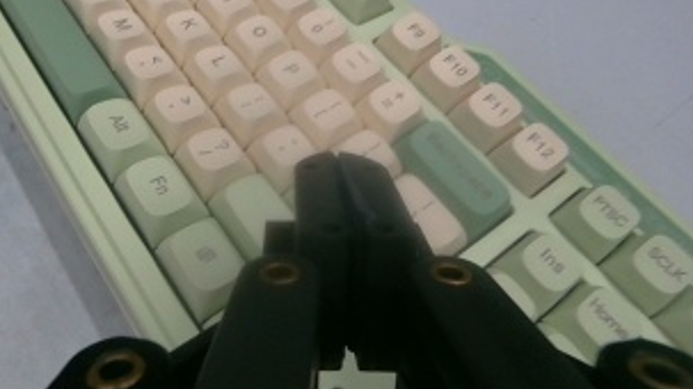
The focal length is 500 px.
the long green key longest dimension = 0.036 m
